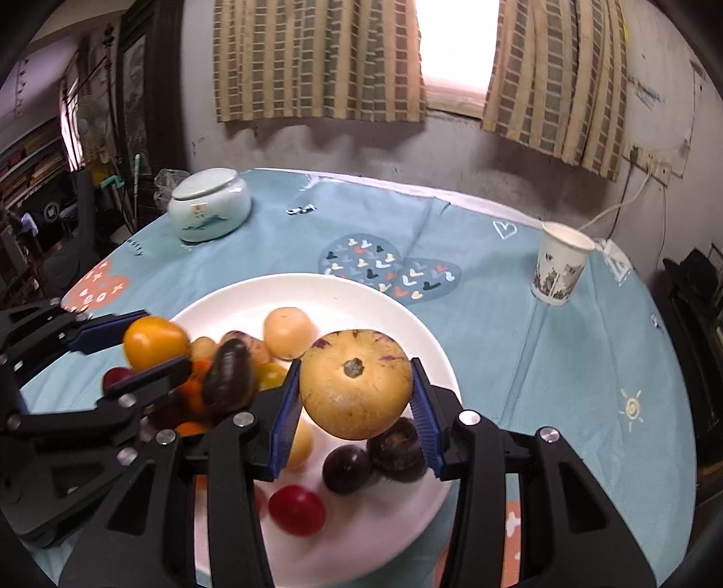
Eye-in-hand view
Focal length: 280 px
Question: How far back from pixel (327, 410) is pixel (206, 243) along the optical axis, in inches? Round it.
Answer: I'd say 11 inches.

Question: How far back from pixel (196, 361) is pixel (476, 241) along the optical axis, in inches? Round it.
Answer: I'd say 7 inches.

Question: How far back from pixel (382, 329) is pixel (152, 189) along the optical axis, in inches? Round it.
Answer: I'd say 36 inches.

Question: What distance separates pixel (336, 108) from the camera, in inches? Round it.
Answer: The depth is 27 inches.

